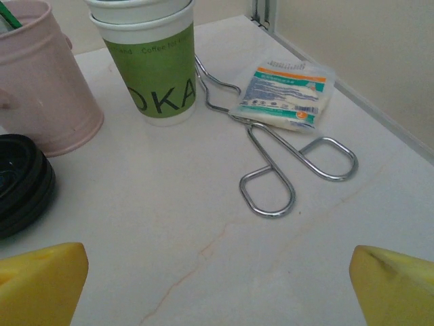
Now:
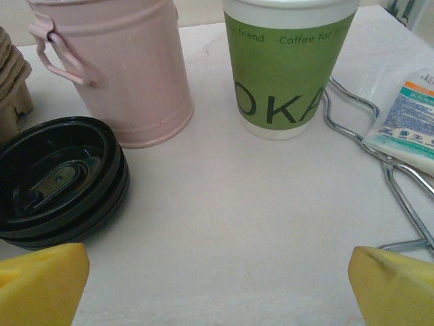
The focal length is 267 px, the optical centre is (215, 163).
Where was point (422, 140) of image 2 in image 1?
[265, 104]
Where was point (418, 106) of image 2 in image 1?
[265, 82]
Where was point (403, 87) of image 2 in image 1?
[256, 72]
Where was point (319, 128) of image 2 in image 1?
[202, 111]
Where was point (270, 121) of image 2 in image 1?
[160, 111]
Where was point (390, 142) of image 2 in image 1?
[246, 109]
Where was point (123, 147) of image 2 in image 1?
[47, 155]
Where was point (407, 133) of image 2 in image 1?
[256, 101]
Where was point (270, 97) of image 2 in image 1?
[152, 92]
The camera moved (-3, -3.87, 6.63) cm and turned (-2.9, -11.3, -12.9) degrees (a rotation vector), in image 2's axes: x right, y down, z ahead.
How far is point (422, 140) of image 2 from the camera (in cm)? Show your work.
Same point in image 1: (265, 104)
Lens distortion: small
Without the rotation = (265, 104) rotated by (2.9, 11.3, 12.9) degrees = (338, 105)
Shift in x = 338 - 422 = -84 px
Pixels from centre = 338 - 215 = 123 px
Depth = (focal length × move right - pixels from centre × move ahead) / shift = (267 × (-3) - 123 × 6.63) / (-84) = (-801 - 815.49) / (-84) = -1616.49 / (-84) = 19.2 cm
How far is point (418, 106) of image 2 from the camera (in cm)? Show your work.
Same point in image 1: (265, 82)
Lens distortion: small
Without the rotation = (265, 82) rotated by (2.9, 11.3, 12.9) degrees = (344, 82)
Shift in x = 344 - 418 = -74 px
Pixels from centre = 344 - 215 = 129 px
Depth = (focal length × move right - pixels from centre × move ahead) / shift = (267 × (-3) - 129 × 6.63) / (-74) = (-801 - 855.27) / (-74) = -1656.27 / (-74) = 22.4 cm
